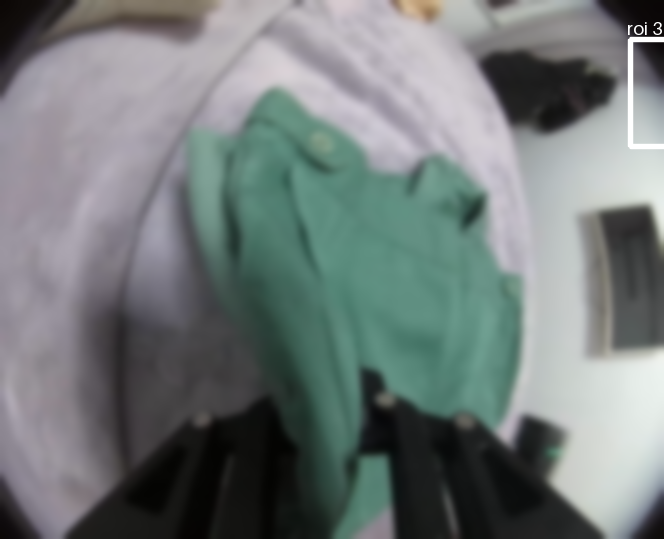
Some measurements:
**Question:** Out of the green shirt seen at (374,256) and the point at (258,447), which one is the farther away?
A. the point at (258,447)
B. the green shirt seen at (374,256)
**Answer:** B.

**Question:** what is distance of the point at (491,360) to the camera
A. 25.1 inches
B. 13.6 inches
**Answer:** B.

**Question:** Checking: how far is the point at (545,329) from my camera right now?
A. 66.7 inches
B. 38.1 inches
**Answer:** B.

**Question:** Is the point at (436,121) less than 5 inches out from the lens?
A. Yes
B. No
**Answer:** B.

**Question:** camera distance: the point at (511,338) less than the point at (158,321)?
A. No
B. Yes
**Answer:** A.

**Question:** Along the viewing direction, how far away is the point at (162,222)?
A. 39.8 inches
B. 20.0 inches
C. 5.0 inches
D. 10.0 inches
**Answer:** C.

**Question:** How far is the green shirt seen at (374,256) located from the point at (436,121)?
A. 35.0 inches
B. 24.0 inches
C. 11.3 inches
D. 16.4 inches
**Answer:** C.

